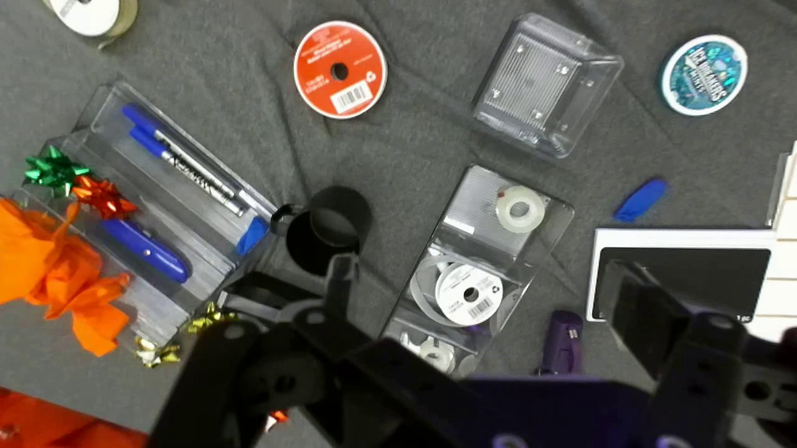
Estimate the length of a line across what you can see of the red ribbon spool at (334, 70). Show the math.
Physical size ≈ 10.4 cm
Opposite edges: (293, 70), (387, 70)
Size in pixels = 387 − 293 = 94 px
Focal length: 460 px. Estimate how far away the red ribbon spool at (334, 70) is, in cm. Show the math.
Distance from the camera = focal length × physical size / size in pixels = 460 × 10.4 / 94 = 50.9 cm
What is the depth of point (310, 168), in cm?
56.6
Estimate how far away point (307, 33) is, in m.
0.508
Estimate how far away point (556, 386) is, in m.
0.093
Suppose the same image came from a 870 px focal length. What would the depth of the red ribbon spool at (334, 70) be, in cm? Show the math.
Distance from the camera = focal length × physical size / size in pixels = 870 × 10.4 / 94 = 96.3 cm
